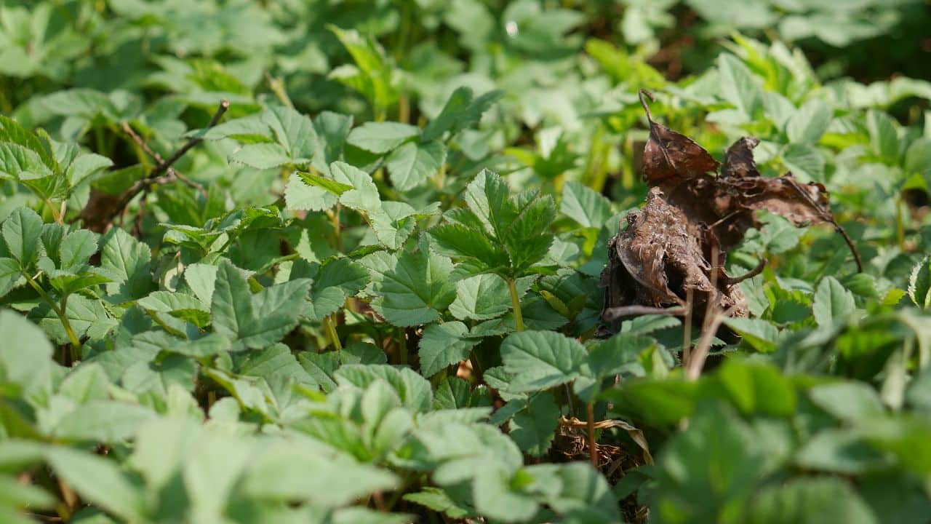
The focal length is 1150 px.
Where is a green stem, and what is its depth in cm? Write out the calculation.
Location: (59, 314)
Edge pixels: (24, 271), (80, 354)
Apparent size = sqrt((80 - 24)^2 + (354 - 271)^2) = 100 px
Real size: about 5.0 cm
Depth = focal length * real size / apparent size = 1150 * 5.0 / 100 = 57.5 cm
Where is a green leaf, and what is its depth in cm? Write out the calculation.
Location: (708, 468)
Edge pixels: (665, 520), (743, 421)
Apparent size = sqrt((743 - 665)^2 + (520 - 421)^2) = 126 px
Real size: about 4.7 cm
Depth = focal length * real size / apparent size = 1150 * 4.7 / 126 = 42.9 cm
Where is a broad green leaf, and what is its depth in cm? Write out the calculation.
Location: (311, 476)
Edge pixels: (244, 471), (396, 483)
Apparent size = sqrt((396 - 244)^2 + (483 - 471)^2) = 152 px
Real size: about 5.6 cm
Depth = focal length * real size / apparent size = 1150 * 5.6 / 152 = 42.4 cm
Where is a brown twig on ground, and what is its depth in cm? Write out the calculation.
Location: (152, 178)
Edge pixels: (86, 226), (228, 107)
Apparent size = sqrt((228 - 86)^2 + (226 - 107)^2) = 185 px
Real size: about 11.5 cm
Depth = focal length * real size / apparent size = 1150 * 11.5 / 185 = 71.5 cm
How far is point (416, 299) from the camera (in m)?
0.591
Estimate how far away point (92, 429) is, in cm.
45.2
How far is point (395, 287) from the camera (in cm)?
59.3
